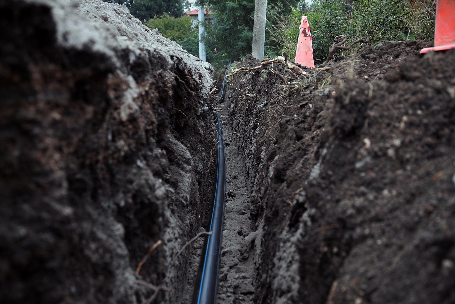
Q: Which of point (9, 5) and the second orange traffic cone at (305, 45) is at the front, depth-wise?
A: point (9, 5)
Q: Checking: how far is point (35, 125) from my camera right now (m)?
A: about 1.13 m
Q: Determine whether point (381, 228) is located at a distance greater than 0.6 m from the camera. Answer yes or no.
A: yes
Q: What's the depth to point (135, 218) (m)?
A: about 1.49 m
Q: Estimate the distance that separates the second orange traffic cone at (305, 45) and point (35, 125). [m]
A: about 2.75 m
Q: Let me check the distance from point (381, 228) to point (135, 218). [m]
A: about 1.12 m
